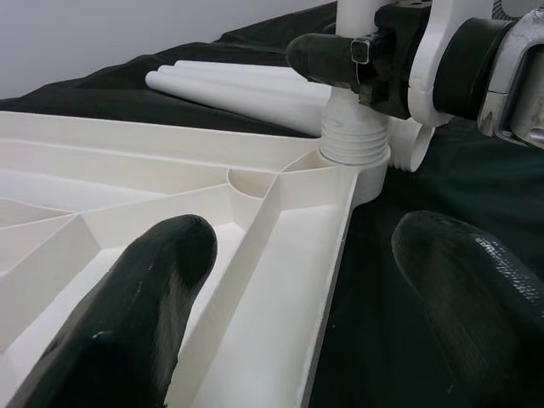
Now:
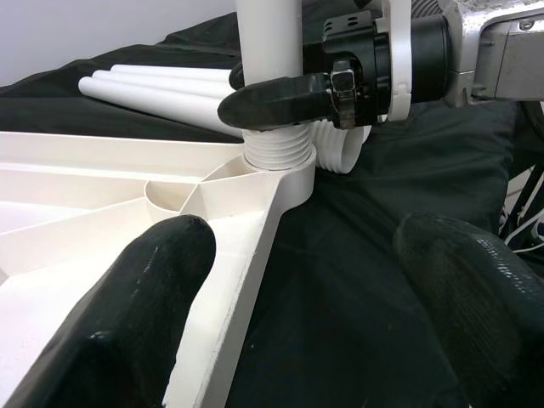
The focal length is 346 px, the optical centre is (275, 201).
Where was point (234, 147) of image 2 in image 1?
[309, 142]
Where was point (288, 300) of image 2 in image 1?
[364, 288]
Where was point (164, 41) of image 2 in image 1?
[220, 39]
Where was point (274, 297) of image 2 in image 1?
[350, 284]
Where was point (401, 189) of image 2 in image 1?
[472, 190]
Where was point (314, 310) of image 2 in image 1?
[390, 299]
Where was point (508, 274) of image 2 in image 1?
on the gripper
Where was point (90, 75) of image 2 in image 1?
[156, 69]
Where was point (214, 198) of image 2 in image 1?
[289, 188]
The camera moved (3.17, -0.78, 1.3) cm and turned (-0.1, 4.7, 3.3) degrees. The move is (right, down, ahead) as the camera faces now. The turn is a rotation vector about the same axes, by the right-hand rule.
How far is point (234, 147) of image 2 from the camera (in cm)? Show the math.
Match in image 1: (309, 142)
Lens distortion: small
With the camera's turn undone = (309, 142) rotated by (0.1, -4.7, -3.3) degrees = (277, 141)
Parallax in x = 277 − 234 = 43 px
Pixels from centre = 277 − 275 = 2 px
Depth = (focal length × move right − pixels from centre × move ahead) / parallax = (346 × 3.17 − 2 × 1.3) / 43 = (1096.82 − 2.6) / 43 = 1094.22 / 43 = 25.4 cm
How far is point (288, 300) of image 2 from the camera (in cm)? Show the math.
Match in image 1: (364, 288)
Lens distortion: small
With the camera's turn undone = (364, 288) rotated by (0.1, -4.7, -3.3) degrees = (339, 281)
Parallax in x = 339 − 288 = 51 px
Pixels from centre = 339 − 275 = 64 px
Depth = (focal length × move right − pixels from centre × move ahead) / parallax = (346 × 3.17 − 64 × 1.3) / 51 = (1096.82 − 83.2) / 51 = 1013.62 / 51 = 19.9 cm
